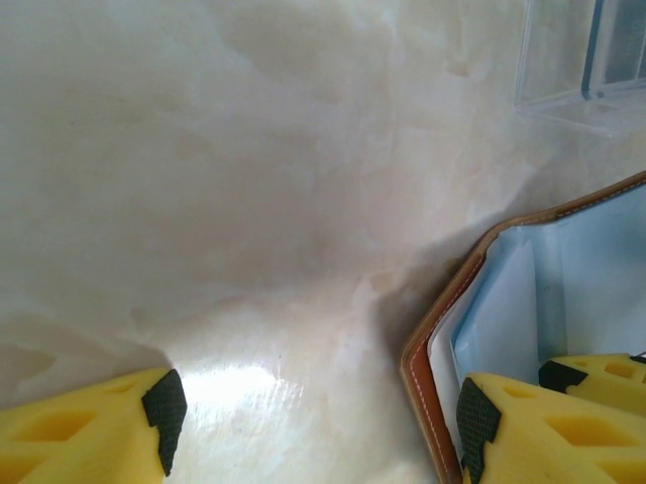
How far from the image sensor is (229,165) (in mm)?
93

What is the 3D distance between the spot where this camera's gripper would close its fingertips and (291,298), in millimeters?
26

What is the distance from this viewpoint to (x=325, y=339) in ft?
0.393

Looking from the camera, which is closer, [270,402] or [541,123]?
[270,402]

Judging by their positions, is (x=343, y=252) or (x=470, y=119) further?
(x=470, y=119)

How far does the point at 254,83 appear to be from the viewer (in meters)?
0.093

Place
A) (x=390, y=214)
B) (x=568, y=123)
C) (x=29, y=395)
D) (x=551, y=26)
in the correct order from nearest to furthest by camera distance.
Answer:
(x=29, y=395), (x=390, y=214), (x=551, y=26), (x=568, y=123)

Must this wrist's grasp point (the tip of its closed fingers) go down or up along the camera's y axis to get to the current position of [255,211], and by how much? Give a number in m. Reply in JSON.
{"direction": "up", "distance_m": 0.043}

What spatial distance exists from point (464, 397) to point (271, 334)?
51mm

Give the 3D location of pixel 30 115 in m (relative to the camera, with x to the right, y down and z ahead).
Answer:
(-0.051, -0.023, 0.070)

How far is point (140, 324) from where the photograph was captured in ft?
0.288

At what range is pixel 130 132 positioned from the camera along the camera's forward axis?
80 millimetres

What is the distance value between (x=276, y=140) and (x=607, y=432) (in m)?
0.089

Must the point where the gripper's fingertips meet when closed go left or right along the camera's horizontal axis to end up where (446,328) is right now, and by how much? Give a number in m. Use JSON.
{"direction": "right", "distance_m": 0.040}

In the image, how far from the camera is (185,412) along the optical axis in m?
0.096

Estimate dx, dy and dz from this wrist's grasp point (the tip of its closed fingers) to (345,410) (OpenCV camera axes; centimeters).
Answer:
(0.9, 2.0, 3.7)

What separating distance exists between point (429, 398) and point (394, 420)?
0.028 metres

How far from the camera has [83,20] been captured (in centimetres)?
7.2

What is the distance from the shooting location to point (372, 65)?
111 millimetres

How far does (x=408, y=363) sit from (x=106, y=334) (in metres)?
0.083

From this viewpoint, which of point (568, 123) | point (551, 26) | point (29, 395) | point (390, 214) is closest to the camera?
point (29, 395)

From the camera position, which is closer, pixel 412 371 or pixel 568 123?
pixel 412 371

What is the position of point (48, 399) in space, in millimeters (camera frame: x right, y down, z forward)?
(-50, 29, 74)

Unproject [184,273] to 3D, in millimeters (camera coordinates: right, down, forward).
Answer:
(-30, 7, 91)

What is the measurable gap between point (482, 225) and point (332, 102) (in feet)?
0.279

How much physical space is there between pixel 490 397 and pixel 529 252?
0.309 ft

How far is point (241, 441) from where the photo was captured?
0.357ft
